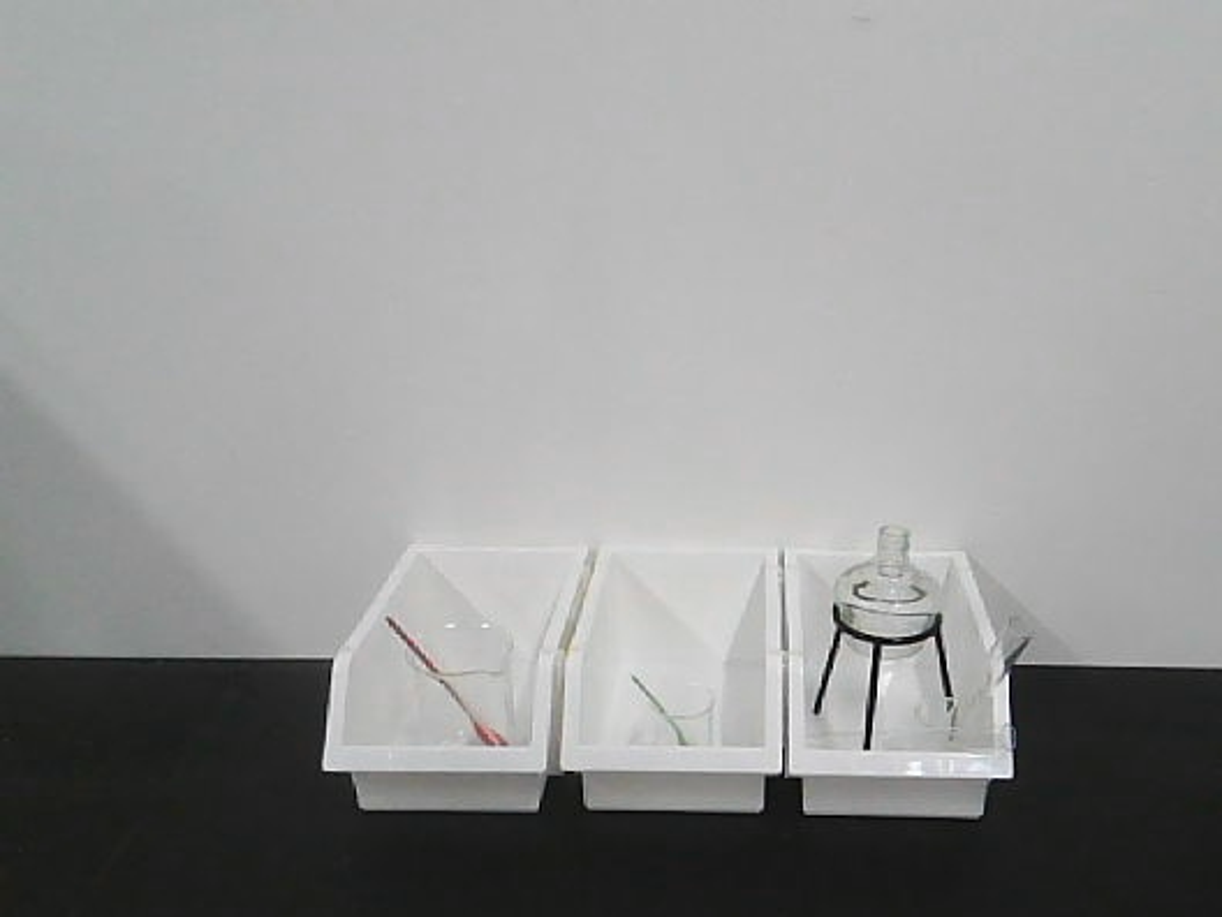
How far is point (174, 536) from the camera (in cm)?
98.1
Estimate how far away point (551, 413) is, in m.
0.924
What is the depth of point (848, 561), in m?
0.958
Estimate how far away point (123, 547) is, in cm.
98.6
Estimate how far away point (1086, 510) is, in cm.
94.8
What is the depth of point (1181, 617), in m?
0.999
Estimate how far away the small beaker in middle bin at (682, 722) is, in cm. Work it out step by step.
Endpoints: (646, 722), (718, 722)
Physical size ≈ 5.9 cm
Size in pixels = 718 - 646 = 72 px
Focal length ≈ 1140 px
Distance = focal length × physical size / size in pixels = 1140 × 5.9 / 72 = 93.4 cm
